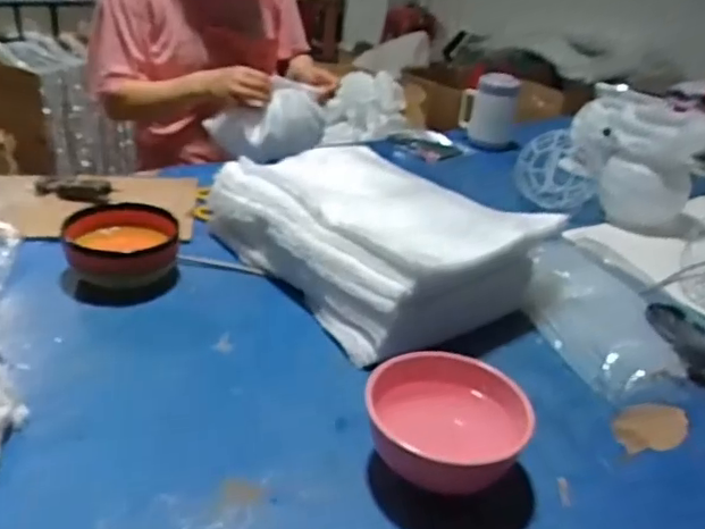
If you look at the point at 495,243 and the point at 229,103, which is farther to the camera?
the point at 229,103

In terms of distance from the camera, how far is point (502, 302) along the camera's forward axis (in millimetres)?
912

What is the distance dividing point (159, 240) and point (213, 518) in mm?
421

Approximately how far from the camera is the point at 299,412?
0.692m

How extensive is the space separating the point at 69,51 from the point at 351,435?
1.853 m

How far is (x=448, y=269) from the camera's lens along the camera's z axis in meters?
0.743

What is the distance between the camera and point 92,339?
77.4 centimetres

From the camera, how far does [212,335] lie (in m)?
0.799

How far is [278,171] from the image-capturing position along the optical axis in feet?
3.190

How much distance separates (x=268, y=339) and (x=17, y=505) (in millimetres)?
319

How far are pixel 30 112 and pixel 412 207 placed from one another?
1357mm

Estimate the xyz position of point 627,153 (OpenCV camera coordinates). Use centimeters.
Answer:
(46.5, -18.7, 115.0)

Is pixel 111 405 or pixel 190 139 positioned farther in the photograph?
pixel 190 139

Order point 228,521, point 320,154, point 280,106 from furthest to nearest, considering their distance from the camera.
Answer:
point 280,106
point 320,154
point 228,521

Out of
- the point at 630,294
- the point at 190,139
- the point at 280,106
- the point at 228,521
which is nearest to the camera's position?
the point at 228,521

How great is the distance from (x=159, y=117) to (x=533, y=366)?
919 mm

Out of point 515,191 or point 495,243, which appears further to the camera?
point 515,191

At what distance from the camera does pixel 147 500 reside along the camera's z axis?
1.899 feet

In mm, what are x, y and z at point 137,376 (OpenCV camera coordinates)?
(-233, 121, 723)

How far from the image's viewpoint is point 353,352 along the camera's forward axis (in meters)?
0.782

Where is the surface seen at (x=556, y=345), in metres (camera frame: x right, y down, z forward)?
(0.249, 0.099, 0.826)

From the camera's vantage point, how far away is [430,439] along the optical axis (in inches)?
24.65

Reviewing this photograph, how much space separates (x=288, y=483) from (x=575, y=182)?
84.2cm
